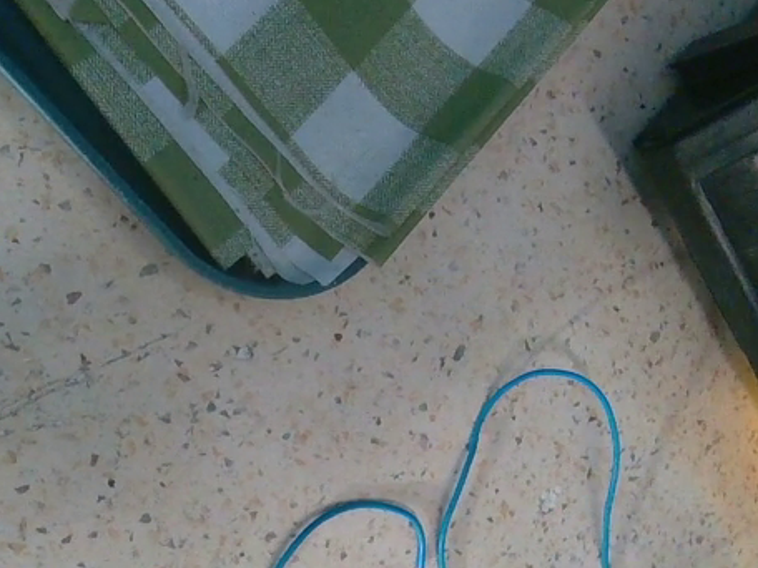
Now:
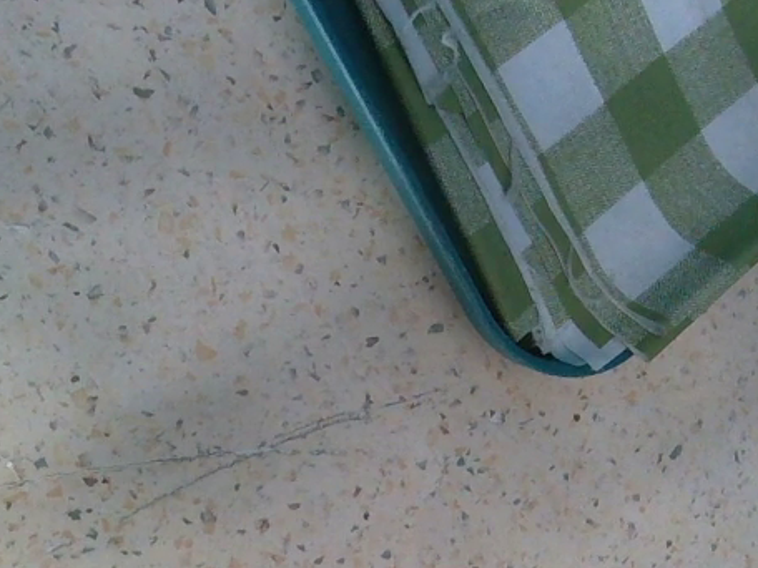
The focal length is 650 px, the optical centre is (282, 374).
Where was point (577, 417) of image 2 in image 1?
[339, 336]
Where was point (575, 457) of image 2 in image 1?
[345, 378]
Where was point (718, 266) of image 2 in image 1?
[441, 152]
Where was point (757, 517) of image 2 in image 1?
[559, 402]
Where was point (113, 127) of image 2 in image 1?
out of view
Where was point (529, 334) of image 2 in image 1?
[243, 260]
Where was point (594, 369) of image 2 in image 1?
[323, 285]
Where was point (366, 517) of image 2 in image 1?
[112, 484]
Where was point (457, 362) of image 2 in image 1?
[184, 302]
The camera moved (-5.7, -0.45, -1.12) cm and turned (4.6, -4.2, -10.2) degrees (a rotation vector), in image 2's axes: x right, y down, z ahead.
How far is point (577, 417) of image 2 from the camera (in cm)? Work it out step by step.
Same point in image 1: (339, 336)
Lens distortion: small
With the camera's turn undone = (339, 336) rotated by (-4.6, 4.2, 10.2) degrees = (388, 403)
Disparity in x = 388 − 577 = -189 px
Pixels from centre = 388 − 282 = 106 px
Depth = (focal length × move right − pixels from centre × move ahead) / disparity = (650 × (-5.7) − 106 × (-1.12)) / (-189) = (-3705 − (-118.72)) / (-189) = -3586.28 / (-189) = 19.0 cm
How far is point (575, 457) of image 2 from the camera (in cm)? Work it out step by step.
Same point in image 1: (345, 378)
Lens distortion: small
With the camera's turn undone = (345, 378) rotated by (-4.6, 4.2, 10.2) degrees = (387, 446)
Disparity in x = 387 − 575 = -188 px
Pixels from centre = 387 − 282 = 105 px
Depth = (focal length × move right − pixels from centre × move ahead) / disparity = (650 × (-5.7) − 105 × (-1.12)) / (-188) = (-3705 − (-117.6)) / (-188) = -3587.4 / (-188) = 19.1 cm
